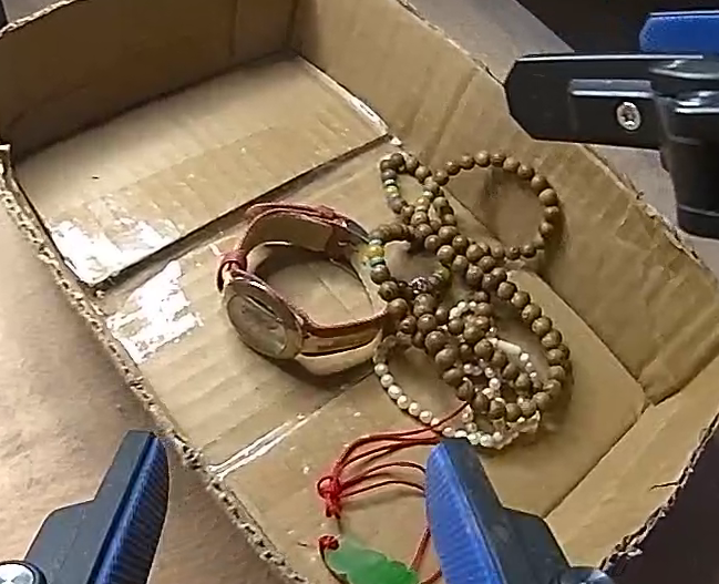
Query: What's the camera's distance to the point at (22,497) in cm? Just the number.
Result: 19.1
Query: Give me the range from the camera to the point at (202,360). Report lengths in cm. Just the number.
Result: 22.8
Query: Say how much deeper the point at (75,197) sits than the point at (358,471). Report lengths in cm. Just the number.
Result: 3.5
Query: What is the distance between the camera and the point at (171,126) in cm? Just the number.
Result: 28.2
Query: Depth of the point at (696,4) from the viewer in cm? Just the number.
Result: 124.0
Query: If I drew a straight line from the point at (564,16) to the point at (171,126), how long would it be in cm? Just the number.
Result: 98.1
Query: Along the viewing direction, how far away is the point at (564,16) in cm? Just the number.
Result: 106.5
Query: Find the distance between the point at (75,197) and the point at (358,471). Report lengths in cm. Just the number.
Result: 15.0
